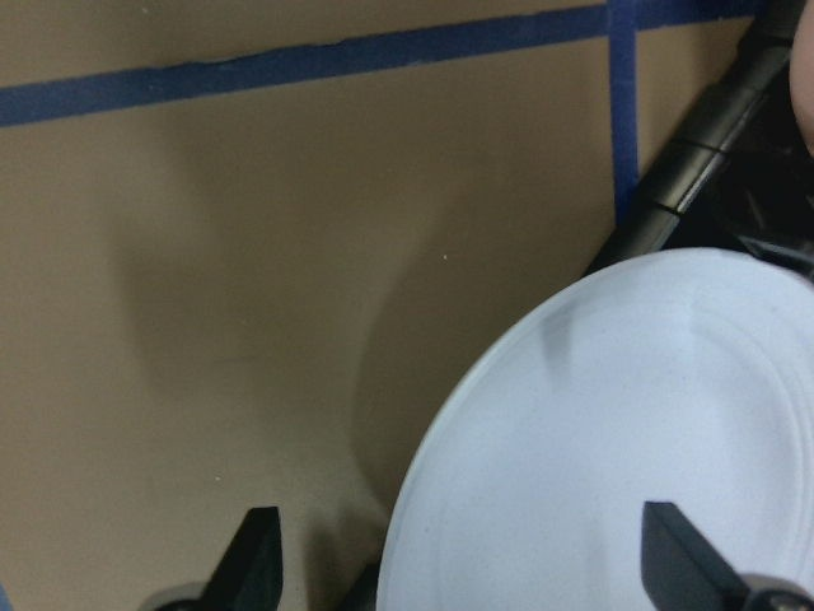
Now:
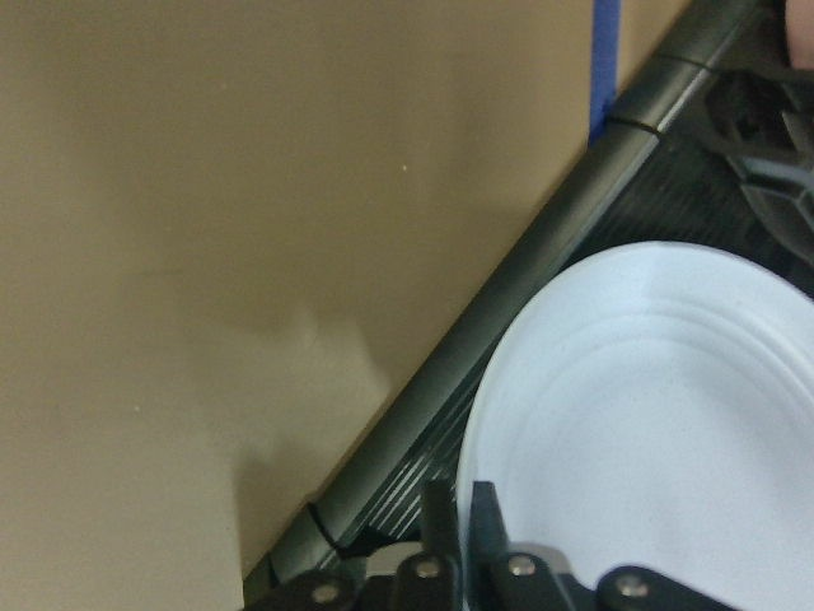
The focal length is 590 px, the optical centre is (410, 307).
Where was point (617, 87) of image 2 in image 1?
[639, 170]
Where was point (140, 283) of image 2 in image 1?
[220, 369]
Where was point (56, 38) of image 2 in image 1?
[152, 175]
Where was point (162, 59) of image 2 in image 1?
[236, 184]
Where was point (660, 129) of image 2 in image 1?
[680, 210]
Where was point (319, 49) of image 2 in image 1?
[366, 163]
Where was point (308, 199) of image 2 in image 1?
[361, 289]
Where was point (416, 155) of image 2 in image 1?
[455, 246]
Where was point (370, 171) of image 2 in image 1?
[415, 262]
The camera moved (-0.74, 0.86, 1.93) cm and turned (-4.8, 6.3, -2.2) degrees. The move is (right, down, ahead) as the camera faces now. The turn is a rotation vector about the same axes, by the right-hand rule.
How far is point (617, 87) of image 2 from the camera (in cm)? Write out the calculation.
In image 1: (639, 170)
Lens distortion: small
With the camera's turn undone = (639, 170) rotated by (4.8, -6.3, 2.2) degrees = (577, 130)
Shift in y = 130 - 87 = 43 px
Pixels from centre = 130 - 307 = -177 px
Depth = (focal length × move down - pixels from centre × move ahead) / shift = (590 × 0.86 - (-177) × 1.93) / 43 = (507.4 - (-341.61)) / 43 = 849.01 / 43 = 19.7 cm
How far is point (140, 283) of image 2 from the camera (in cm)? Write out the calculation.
In image 1: (220, 369)
Lens distortion: small
With the camera's turn undone = (220, 369) rotated by (4.8, -6.3, 2.2) degrees = (145, 312)
Shift in y = 312 - 283 = 29 px
Pixels from centre = 312 - 307 = 5 px
Depth = (focal length × move down - pixels from centre × move ahead) / shift = (590 × 0.86 - 5 × 1.93) / 29 = (507.4 - 9.65) / 29 = 497.75 / 29 = 17.2 cm
